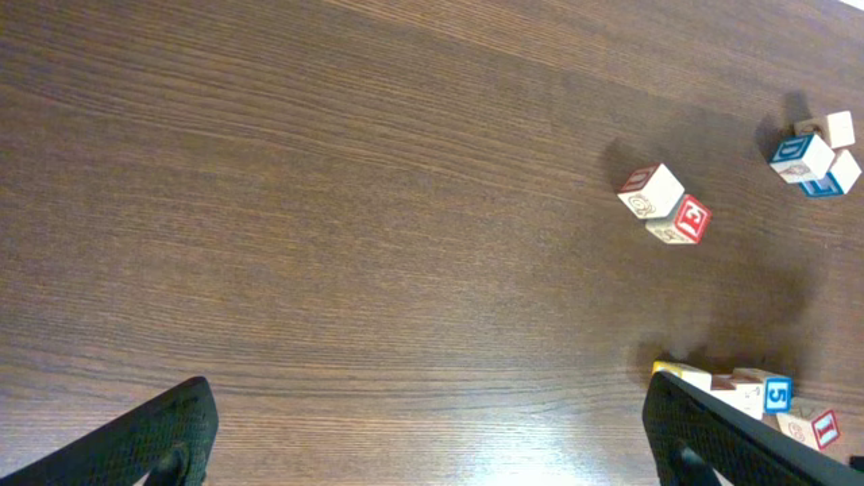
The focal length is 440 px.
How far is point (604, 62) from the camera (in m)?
0.361
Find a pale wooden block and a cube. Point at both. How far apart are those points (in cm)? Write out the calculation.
Pale wooden block: pixel (802, 159), depth: about 38.5 cm
Cube: pixel (652, 189), depth: about 33.7 cm
Gap across the image: about 16.2 cm
Depth gap = 38.5 - 33.7 = 4.8 cm
Total distance = sqrt(gap across the image^2 + depth gap^2) = sqrt(16.2^2 + 4.8^2) = 16.9 cm
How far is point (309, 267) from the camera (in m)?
0.293
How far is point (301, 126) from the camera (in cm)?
29.2
